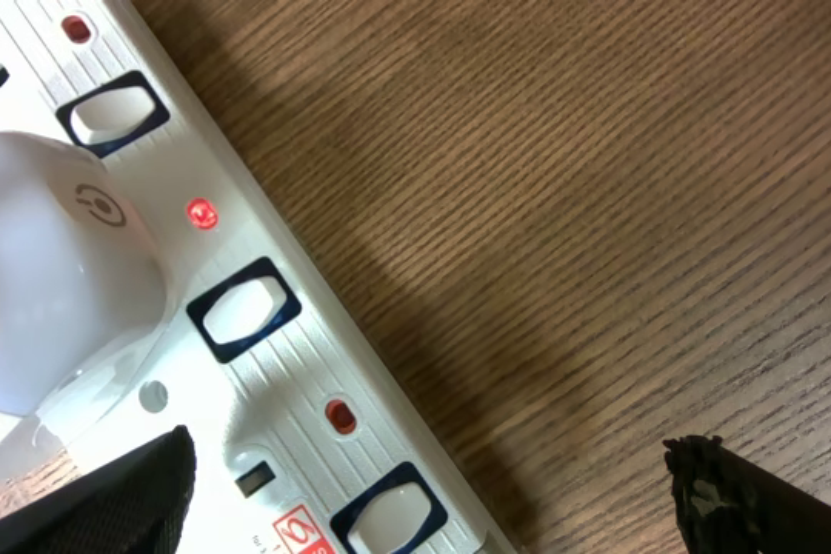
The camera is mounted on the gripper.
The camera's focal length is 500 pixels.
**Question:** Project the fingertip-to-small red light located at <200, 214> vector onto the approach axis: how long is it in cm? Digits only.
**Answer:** 3.5

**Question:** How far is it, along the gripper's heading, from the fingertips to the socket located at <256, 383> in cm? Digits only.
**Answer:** 1.6

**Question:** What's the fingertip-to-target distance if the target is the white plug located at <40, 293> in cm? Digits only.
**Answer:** 7.2

